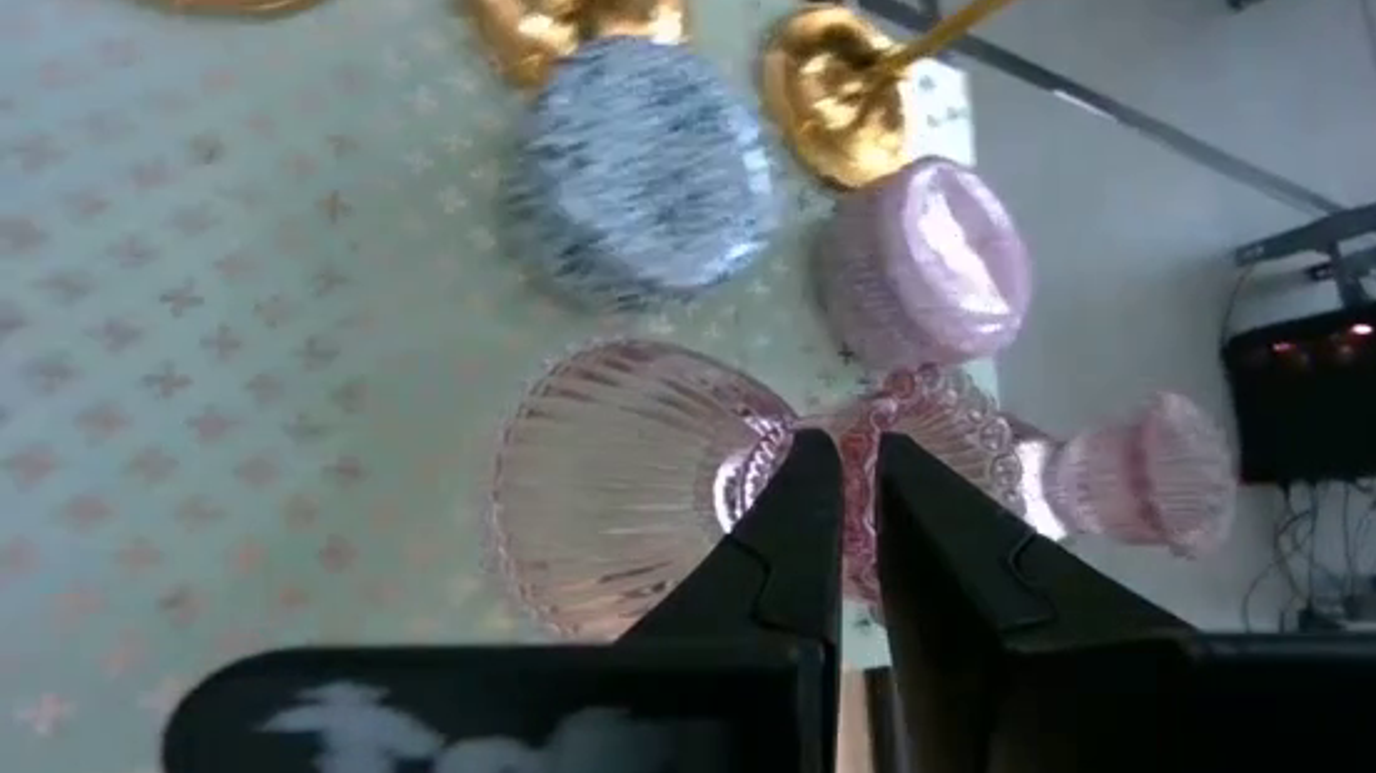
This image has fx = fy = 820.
In terms of width, is the blue patterned holder seen at 639,205 smaller than 9.7 cm? (Y/N)
Answer: Y.
I'm curious, is the pink patterned holder seen at 923,258 narrower than 9.3 cm? (Y/N)
Answer: Y.
Camera directions only: what left/right, up/down and forward/back move takes the blue patterned holder seen at 639,205 to the pink patterned holder seen at 923,258? Report lengths in cm. Count left and up and forward as positive.
Answer: [-7.0, -0.6, +4.8]
